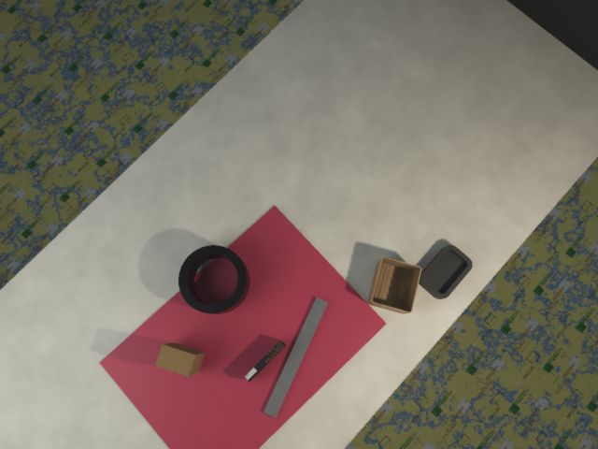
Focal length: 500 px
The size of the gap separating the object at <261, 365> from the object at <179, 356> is 0.072 meters.
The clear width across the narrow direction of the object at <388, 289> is 0.059 meters.
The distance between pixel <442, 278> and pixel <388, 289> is 0.087 meters.
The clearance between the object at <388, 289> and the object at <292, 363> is 0.063 meters.
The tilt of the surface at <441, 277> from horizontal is 0°.
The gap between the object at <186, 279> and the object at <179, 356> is 0.058 meters.
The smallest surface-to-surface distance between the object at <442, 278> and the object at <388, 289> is 0.007 meters.
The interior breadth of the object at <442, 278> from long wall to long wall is 0.038 meters.
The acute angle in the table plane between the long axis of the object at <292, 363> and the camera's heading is 28°.
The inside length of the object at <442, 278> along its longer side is 0.066 meters.
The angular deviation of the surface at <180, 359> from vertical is 90°.
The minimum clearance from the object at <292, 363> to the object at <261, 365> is 0.011 meters.
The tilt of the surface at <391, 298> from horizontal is 0°.
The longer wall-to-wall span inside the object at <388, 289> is 0.068 meters.
